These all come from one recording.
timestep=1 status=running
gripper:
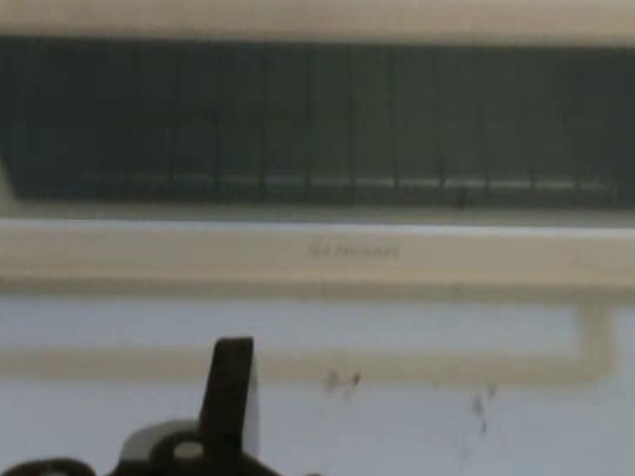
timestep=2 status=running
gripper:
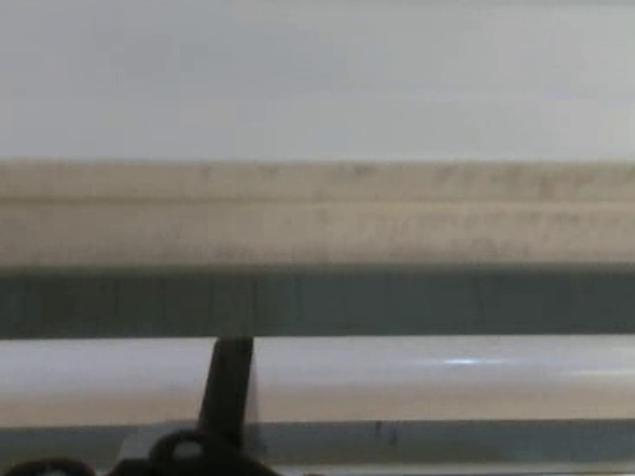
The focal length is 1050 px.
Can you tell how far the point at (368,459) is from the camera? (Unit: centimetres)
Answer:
approximately 49 centimetres
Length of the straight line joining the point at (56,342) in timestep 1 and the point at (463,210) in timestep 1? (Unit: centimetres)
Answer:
approximately 22 centimetres
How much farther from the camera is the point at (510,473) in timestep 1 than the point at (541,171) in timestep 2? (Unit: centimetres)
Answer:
25 centimetres
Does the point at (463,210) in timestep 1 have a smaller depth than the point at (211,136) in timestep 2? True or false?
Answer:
false
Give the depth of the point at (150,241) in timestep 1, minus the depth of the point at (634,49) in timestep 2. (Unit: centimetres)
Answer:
24 centimetres
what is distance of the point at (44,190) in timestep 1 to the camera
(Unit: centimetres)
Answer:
approximately 51 centimetres
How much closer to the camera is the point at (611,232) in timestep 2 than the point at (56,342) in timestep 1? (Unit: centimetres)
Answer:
25 centimetres
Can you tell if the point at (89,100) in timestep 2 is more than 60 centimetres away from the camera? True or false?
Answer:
false
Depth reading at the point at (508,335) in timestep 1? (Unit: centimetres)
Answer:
approximately 56 centimetres
